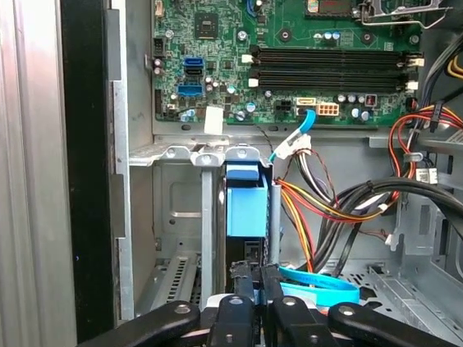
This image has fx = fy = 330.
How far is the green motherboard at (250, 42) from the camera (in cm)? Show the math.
Actual size ≈ 24.9 cm
Opposite edges: (153, 42), (419, 42)
Size in pixels = 419 - 153 = 266 px
Distance from the camera = focal length × actual size / size in pixels = 330 × 24.9 / 266 = 30.9 cm
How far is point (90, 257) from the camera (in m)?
0.159
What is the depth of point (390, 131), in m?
0.302
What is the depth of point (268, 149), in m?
0.330
